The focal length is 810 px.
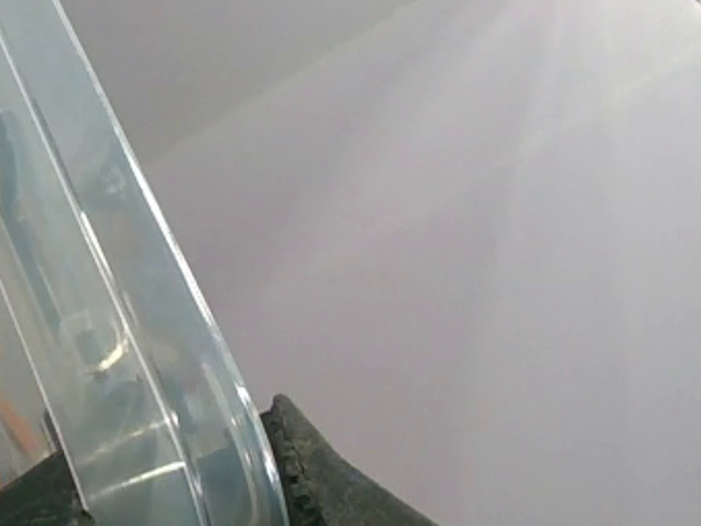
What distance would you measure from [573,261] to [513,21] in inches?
11.80

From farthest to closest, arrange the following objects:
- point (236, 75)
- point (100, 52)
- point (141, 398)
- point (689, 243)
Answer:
point (236, 75)
point (689, 243)
point (100, 52)
point (141, 398)

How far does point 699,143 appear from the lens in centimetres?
91.0

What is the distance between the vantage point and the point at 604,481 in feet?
2.684

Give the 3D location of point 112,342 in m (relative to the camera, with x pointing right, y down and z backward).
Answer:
(-0.032, 0.011, -0.105)

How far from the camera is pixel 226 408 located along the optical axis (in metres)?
0.106

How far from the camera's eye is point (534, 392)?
854 mm

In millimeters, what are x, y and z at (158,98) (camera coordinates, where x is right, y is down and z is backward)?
(-219, -187, -912)

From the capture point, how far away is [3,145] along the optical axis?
0.374 ft

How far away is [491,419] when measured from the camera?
2.799 ft

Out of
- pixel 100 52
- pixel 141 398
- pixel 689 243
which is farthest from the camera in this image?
pixel 689 243

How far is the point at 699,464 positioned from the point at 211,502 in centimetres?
79.8

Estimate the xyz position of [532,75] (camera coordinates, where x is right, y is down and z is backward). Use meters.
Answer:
(0.200, -0.210, -0.969)

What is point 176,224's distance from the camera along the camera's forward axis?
38.71 inches

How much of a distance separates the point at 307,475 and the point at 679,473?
0.793 metres

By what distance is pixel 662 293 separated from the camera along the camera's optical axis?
0.865 meters

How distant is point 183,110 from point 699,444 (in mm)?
648

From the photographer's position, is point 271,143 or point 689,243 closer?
point 689,243

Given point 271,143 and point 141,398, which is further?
point 271,143

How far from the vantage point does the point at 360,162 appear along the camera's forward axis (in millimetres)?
967

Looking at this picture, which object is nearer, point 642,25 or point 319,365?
point 319,365

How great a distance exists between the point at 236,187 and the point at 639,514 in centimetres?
55.5

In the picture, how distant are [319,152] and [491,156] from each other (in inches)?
7.67
